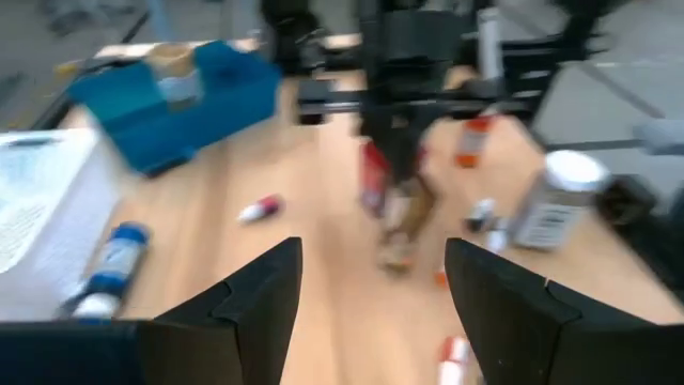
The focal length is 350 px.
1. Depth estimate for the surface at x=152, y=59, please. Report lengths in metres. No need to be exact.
Approximately 0.44 metres.
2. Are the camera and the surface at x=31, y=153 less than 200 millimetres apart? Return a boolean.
False
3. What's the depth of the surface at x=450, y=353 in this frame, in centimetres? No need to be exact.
Approximately 28 centimetres.
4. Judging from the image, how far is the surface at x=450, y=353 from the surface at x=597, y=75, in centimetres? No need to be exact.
Approximately 312 centimetres.
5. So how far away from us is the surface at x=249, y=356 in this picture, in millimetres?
Approximately 65 millimetres.
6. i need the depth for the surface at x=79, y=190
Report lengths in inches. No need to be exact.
Approximately 13 inches.
